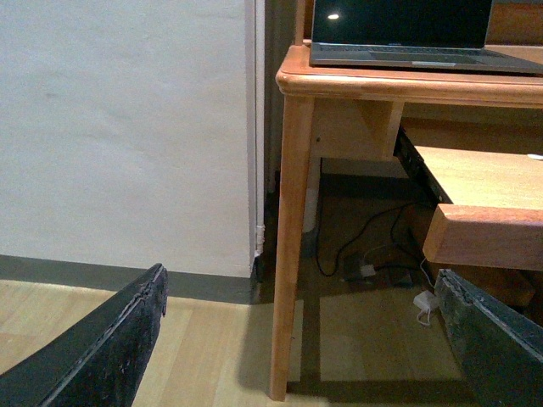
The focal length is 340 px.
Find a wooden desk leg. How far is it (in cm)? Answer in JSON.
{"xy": [297, 119], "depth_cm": 42.6}
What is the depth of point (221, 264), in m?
0.947
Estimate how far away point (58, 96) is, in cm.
72.3
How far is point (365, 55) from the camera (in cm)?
45.9
